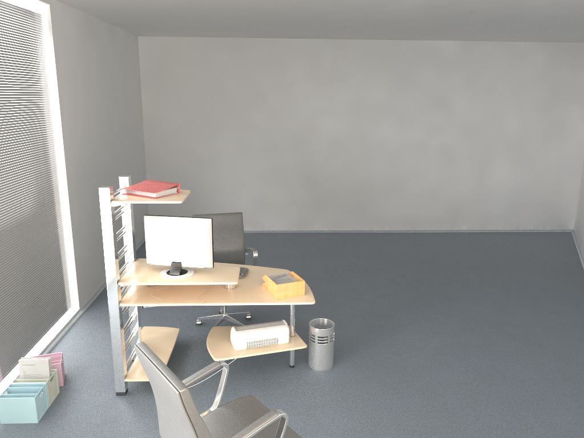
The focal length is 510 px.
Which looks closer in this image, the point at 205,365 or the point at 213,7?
the point at 205,365

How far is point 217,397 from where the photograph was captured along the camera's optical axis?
274cm

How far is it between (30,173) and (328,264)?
3.75 m

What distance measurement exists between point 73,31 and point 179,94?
8.87 feet

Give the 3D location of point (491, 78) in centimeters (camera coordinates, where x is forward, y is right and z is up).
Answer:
(780, 307, 216)

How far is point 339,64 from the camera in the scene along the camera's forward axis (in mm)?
7649

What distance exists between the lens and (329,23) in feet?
19.3

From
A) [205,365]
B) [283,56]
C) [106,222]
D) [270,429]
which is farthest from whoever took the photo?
[283,56]

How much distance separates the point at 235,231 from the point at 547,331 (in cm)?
314

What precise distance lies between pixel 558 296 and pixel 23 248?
5454mm

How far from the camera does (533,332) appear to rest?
482 cm

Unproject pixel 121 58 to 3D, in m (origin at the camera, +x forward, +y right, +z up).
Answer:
(6.59, -2.22, 2.09)

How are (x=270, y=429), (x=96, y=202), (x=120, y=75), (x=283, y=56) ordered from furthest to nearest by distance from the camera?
(x=283, y=56) > (x=120, y=75) > (x=96, y=202) > (x=270, y=429)

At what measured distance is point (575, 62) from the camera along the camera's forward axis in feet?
25.6

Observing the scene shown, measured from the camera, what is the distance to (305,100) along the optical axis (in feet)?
25.4

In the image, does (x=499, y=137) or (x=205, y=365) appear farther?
(x=499, y=137)

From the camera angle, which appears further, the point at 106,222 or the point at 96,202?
the point at 96,202

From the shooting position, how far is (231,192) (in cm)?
805

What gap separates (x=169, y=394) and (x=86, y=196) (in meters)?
3.75

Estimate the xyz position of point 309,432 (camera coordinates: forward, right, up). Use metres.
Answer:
(3.36, 0.12, -1.42)

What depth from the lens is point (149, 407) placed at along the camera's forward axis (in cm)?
361

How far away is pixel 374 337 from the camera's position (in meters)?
4.68

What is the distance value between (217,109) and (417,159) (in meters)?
3.24
